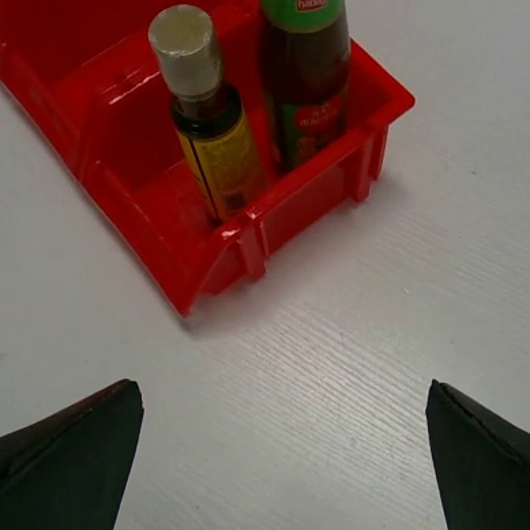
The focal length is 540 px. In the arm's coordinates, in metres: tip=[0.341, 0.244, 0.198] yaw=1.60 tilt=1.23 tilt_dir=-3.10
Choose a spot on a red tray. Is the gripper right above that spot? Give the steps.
Red tray: at (76, 61)
Going straight down, the gripper lands at: (305, 464)
Error right in the picture ≈ -0.175 m
Error up in the picture ≈ 0.296 m
Picture right, in the arm's axes = (cos(yaw), sin(yaw)) = (cos(1.60), sin(1.60)) = (-0.029, 1.000)
Picture up, in the arm's axes = (-sin(yaw), cos(yaw)) = (-1.000, -0.029)
Move = error right · picture right + error up · picture up = -0.175 · (-0.029, 1.000) + 0.296 · (-1.000, -0.029) = (-0.291, -0.184) m
New position = tip + move = (0.341, 0.244) + (-0.291, -0.184) = (0.050, 0.060) m
Distance to move = √((-0.291)² + (-0.184)²) = 0.344 m
Lined up (within 0.02 m)? 0.344 ≥ 0.02, so no
